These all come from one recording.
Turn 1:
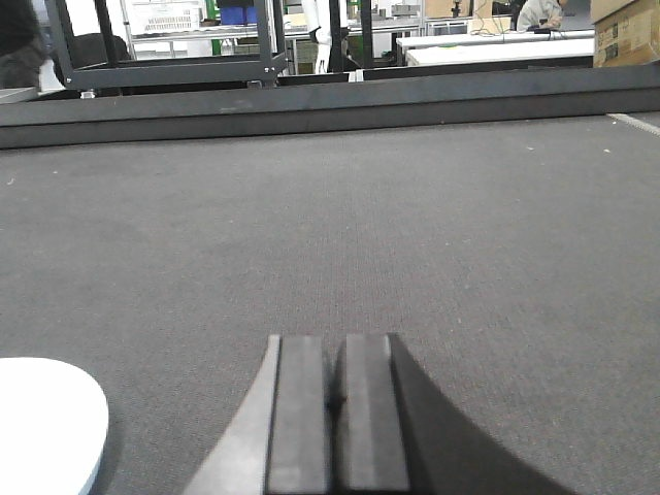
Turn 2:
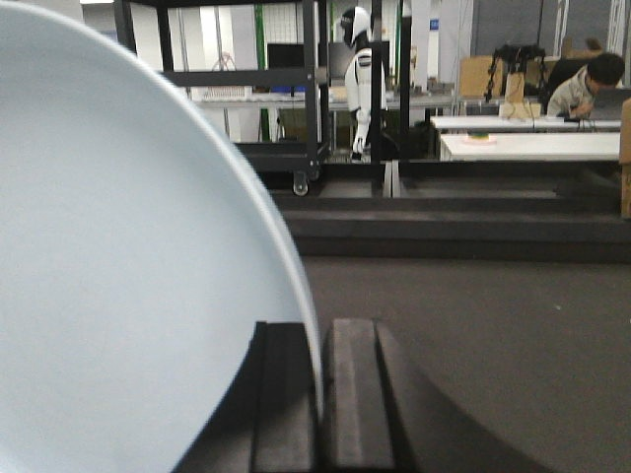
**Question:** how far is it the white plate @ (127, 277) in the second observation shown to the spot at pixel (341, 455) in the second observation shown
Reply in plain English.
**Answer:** It's about 8.7 cm.

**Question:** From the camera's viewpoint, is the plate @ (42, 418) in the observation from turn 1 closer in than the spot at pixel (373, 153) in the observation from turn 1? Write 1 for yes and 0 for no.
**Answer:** 1

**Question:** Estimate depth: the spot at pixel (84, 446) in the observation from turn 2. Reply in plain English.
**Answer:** Its depth is about 14.2 cm.

